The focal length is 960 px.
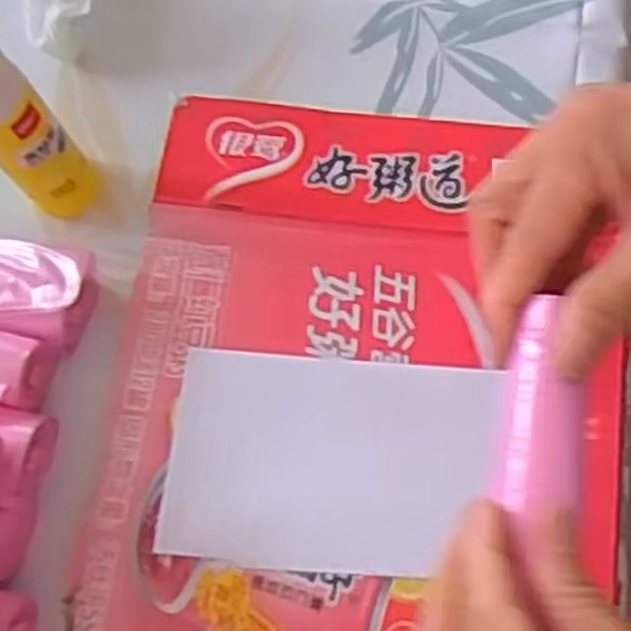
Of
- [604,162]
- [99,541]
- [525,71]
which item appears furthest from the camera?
[525,71]

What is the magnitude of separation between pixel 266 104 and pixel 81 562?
0.20 m

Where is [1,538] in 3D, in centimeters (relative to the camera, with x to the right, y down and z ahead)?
(-11.2, 8.0, 36.8)

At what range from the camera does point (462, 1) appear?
1.407 ft

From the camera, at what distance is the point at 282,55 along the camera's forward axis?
43.0cm

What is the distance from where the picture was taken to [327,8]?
0.43m

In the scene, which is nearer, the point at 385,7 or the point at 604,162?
the point at 604,162

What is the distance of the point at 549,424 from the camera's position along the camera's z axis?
11.48 inches

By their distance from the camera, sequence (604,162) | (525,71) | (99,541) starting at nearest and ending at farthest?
1. (604,162)
2. (99,541)
3. (525,71)

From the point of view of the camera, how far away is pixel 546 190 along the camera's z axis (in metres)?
0.29

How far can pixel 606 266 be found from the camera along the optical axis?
28.7 centimetres

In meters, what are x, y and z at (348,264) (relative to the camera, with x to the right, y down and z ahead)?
(0.014, -0.021, 0.399)

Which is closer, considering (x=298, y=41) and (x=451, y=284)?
(x=451, y=284)

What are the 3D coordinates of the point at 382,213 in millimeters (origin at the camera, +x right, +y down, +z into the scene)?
(28, -43, 402)

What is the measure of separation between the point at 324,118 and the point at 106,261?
110 mm

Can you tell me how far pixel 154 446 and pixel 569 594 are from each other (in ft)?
0.59

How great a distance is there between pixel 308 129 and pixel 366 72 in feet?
0.13

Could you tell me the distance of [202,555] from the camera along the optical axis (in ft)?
1.23

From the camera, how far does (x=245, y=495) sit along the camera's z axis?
381 millimetres

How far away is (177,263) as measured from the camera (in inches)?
15.99

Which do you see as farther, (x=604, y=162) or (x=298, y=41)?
(x=298, y=41)

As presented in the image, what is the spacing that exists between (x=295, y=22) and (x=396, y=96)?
0.198 feet

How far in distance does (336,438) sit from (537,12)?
0.21 m
